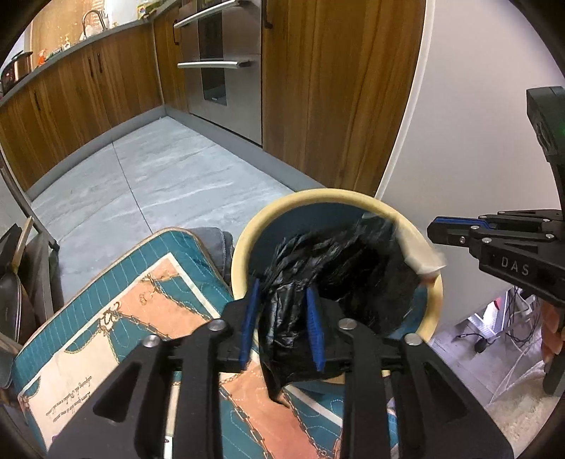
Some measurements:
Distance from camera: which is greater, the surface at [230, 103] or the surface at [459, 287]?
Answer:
The surface at [230, 103].
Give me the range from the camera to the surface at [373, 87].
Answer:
31.8 cm.
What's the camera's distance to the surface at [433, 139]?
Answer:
21.4 cm.
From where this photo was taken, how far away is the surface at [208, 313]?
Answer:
21.9 cm.
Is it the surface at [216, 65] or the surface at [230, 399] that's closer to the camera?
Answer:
The surface at [230, 399].
